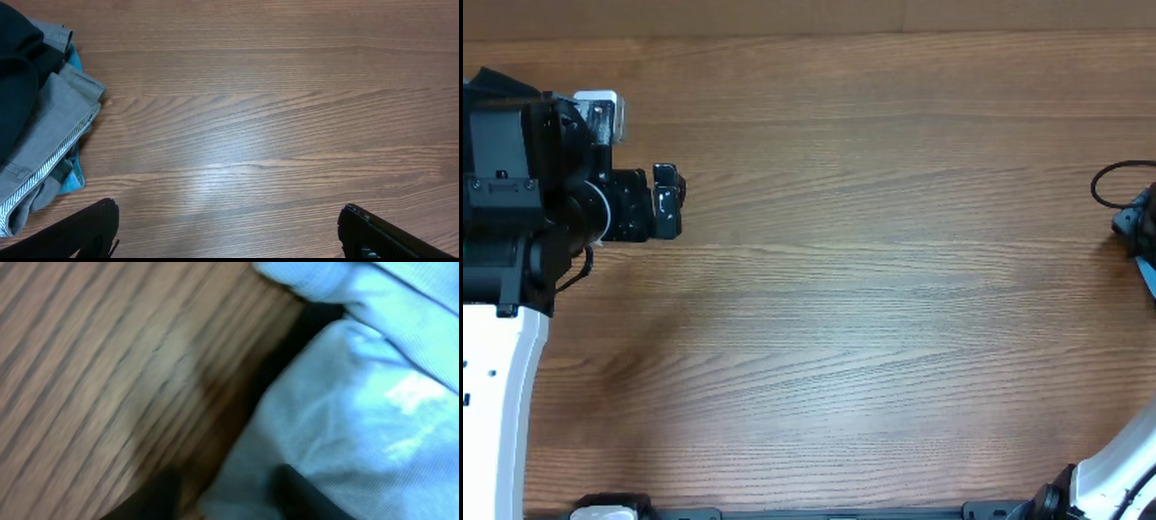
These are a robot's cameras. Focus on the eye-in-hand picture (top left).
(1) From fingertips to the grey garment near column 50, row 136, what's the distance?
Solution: approx. 275 millimeters
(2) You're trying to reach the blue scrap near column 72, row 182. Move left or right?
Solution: left
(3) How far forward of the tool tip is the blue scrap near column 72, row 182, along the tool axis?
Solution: approx. 172 millimeters
